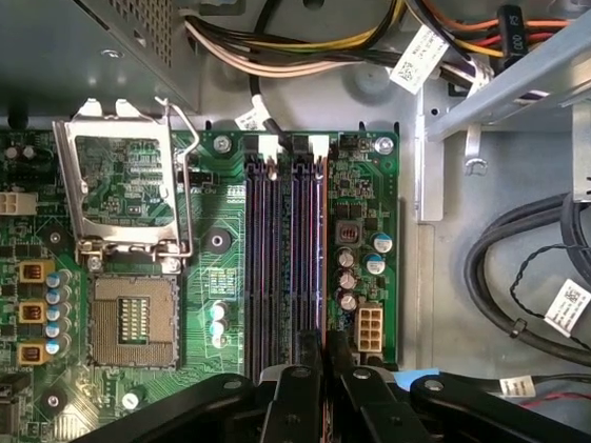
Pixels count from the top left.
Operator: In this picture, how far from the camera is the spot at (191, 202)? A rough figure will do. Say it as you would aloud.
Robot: Seven inches.
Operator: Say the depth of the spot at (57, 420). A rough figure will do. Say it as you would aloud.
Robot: Eight inches.
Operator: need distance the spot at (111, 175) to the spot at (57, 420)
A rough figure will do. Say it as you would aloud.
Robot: Five inches.
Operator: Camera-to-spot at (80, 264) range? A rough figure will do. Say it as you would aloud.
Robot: Seven inches.
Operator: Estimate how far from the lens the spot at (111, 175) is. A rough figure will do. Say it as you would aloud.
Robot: Seven inches.
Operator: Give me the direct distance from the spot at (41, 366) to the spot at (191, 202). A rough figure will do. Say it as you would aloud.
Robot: Four inches.
